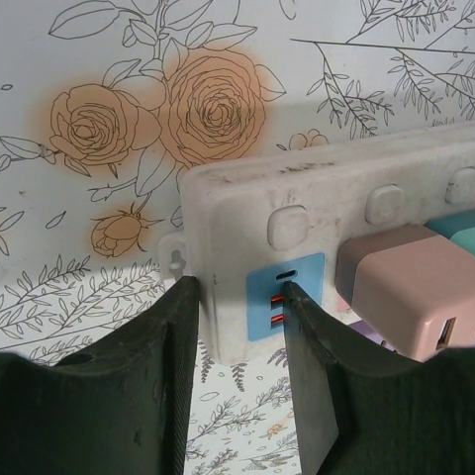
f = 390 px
Prompt: Work out how far the white strip @ (338, 178) is from the camera's viewpoint.
Response: approximately 134 mm

Prompt: Is the gripper to the left of the white strip @ (338, 178) in the image? (Y/N)
Response: Y

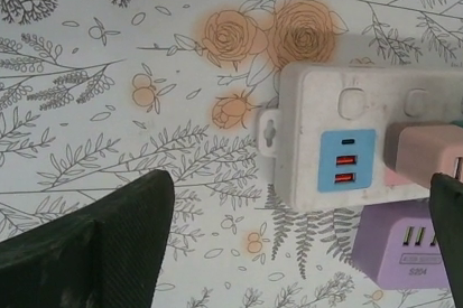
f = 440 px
Prompt: Work out how far the pink plug @ (446, 156) is from the camera's viewpoint.
Response: approximately 205 mm

Prompt: Is the gripper to the left of the pink plug @ (446, 156) in the image? (Y/N)
Response: Y

